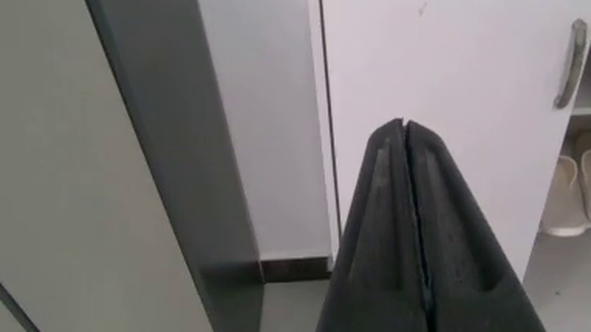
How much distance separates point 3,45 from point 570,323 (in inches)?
31.16

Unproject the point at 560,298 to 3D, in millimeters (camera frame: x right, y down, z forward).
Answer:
(423, 213, 751)

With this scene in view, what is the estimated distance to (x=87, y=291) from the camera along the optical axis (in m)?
0.65

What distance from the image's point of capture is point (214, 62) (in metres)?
0.73

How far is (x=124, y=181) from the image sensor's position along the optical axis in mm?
536

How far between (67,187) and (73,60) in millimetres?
150

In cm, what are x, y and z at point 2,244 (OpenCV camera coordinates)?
(-32.0, 8.7, 60.3)

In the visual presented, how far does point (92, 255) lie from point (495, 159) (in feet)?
1.52

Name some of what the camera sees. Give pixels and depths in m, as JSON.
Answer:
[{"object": "closed door", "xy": [458, 91], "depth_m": 0.440}]

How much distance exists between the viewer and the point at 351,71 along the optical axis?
1.423 feet

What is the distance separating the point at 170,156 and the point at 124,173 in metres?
0.05

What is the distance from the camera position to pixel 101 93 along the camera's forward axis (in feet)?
1.55

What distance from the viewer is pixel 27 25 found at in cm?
43.6

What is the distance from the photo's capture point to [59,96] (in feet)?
1.56

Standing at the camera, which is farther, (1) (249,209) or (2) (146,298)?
(1) (249,209)

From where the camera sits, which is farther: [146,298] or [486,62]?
[146,298]

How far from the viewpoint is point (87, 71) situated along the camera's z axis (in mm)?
459

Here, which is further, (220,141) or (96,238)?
(220,141)
